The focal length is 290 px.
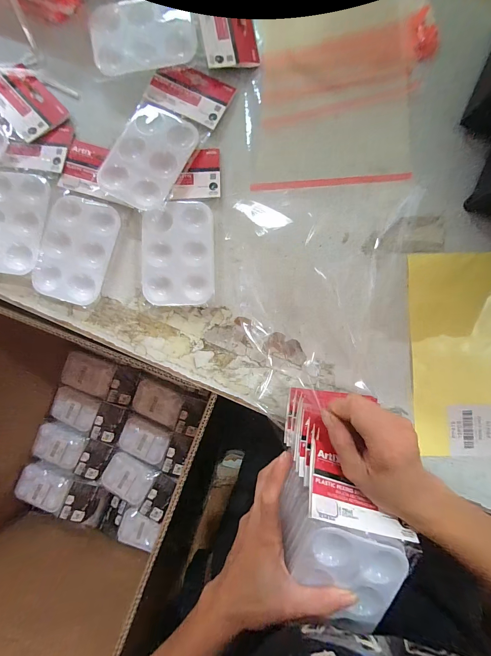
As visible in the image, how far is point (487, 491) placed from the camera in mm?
330

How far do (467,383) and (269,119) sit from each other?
399 millimetres

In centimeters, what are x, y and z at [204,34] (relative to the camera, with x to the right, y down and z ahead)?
(-4.9, -35.0, 34.2)

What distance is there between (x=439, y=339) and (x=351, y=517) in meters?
0.226

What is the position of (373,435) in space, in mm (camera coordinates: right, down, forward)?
(101, 84, 225)

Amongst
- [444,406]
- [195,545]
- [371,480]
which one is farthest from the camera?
[195,545]

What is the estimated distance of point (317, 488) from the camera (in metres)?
0.250

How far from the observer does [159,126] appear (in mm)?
345

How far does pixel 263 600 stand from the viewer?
0.245 metres

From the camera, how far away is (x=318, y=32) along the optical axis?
35.3 cm

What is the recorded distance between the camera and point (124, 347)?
348mm

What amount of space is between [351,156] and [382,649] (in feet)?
1.555

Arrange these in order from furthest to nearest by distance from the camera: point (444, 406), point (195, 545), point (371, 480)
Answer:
point (195, 545) → point (444, 406) → point (371, 480)

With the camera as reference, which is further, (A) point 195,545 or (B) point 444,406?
(A) point 195,545

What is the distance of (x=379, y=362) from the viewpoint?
340mm

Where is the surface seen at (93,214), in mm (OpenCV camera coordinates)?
(-182, -135, 343)

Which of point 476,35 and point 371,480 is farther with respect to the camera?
point 476,35

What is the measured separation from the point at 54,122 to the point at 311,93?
1.049 ft

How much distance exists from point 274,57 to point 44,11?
292 millimetres

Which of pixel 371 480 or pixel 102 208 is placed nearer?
pixel 371 480

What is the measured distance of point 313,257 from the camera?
1.144 feet

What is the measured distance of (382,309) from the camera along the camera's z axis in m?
0.345

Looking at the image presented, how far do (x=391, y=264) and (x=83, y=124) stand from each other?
1.374ft
